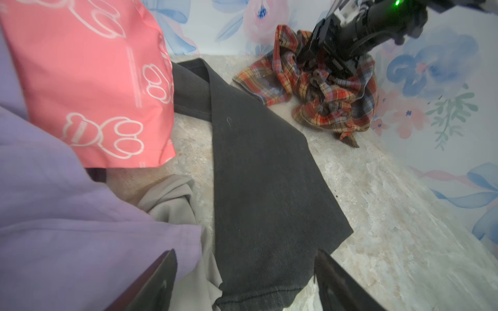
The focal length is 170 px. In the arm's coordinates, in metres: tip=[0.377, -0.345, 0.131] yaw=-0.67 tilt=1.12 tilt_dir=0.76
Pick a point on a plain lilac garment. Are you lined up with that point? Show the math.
Plain lilac garment: at (80, 242)
Going straight down, the gripper lands at: (214, 277)
Offset right in the image: about -0.105 m
Offset up in the image: about 0.015 m
Image right, in the arm's axes = (cos(yaw), sin(yaw)) = (cos(-0.67), sin(-0.67)) = (0.784, -0.621)
Image up, in the arm's axes = (-sin(yaw), cos(yaw)) = (0.621, 0.784)
Move = offset right * image right + offset up * image up = -0.105 * (0.784, -0.621) + 0.015 * (0.621, 0.784) = (-0.073, 0.077) m
Target = tip + move = (0.377, -0.345) + (-0.073, 0.077) = (0.304, -0.268) m
Length of the move = sqrt((-0.073)^2 + 0.077^2) = 0.106 m
Lined up (within 0.02 m)? 0.106 >= 0.02, so no
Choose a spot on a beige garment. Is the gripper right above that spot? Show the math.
Beige garment: at (168, 202)
Going straight down, the gripper lands at: (214, 277)
Offset right in the image: about -0.056 m
Offset up in the image: about 0.058 m
Image right, in the arm's axes = (cos(yaw), sin(yaw)) = (cos(-0.67), sin(-0.67)) = (0.784, -0.621)
Image up, in the arm's axes = (-sin(yaw), cos(yaw)) = (0.621, 0.784)
Move = offset right * image right + offset up * image up = -0.056 * (0.784, -0.621) + 0.058 * (0.621, 0.784) = (-0.008, 0.080) m
Target = tip + move = (0.377, -0.345) + (-0.008, 0.080) = (0.369, -0.265) m
Length of the move = sqrt((-0.008)^2 + 0.080^2) = 0.080 m
Lined up (within 0.02 m)? 0.080 >= 0.02, so no
